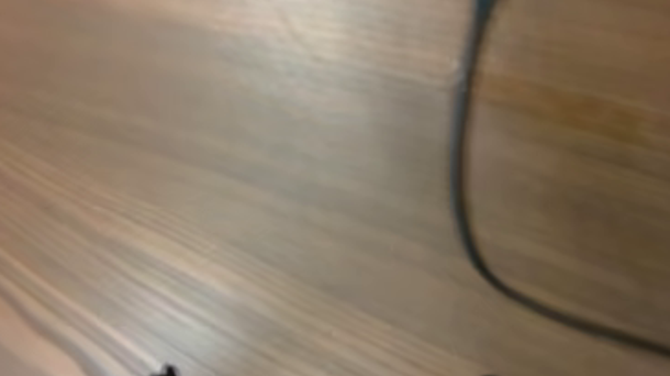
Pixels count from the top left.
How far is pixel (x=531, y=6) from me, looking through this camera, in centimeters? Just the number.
27.8
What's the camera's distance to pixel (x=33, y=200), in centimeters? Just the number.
43.2
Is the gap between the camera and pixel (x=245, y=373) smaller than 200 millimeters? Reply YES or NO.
NO
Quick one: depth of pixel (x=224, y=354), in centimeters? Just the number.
36.0
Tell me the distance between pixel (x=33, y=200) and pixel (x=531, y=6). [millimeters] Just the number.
361
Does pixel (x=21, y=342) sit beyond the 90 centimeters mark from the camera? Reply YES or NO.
NO
